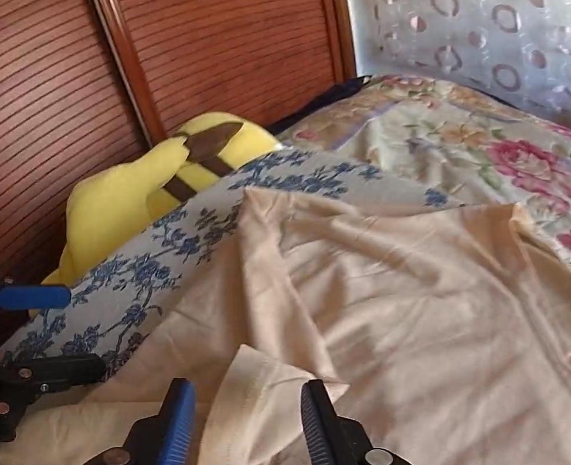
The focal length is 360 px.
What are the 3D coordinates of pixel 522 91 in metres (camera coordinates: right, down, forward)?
(1.162, -0.743, 1.412)

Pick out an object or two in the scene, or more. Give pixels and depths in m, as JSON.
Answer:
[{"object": "peach T-shirt", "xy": [454, 344], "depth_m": 0.153}]

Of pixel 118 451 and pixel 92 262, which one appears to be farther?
pixel 92 262

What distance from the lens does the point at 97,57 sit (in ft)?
1.937

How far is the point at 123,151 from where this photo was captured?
707mm

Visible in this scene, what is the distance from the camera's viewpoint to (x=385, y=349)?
16.0cm

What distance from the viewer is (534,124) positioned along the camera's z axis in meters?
0.893

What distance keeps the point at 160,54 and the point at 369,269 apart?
0.683 metres

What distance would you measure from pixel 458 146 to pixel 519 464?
85.5 centimetres

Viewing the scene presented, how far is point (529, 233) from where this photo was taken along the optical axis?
18.3 cm

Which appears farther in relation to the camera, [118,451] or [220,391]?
[220,391]

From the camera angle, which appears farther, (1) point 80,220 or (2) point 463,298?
(1) point 80,220

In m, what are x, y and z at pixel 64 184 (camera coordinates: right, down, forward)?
(-0.431, -0.114, 0.624)

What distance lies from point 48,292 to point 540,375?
29.3 cm

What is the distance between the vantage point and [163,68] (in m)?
0.684

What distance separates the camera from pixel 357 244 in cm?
20.8

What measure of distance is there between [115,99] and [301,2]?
60.4 cm

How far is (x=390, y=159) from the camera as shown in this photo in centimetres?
77.4
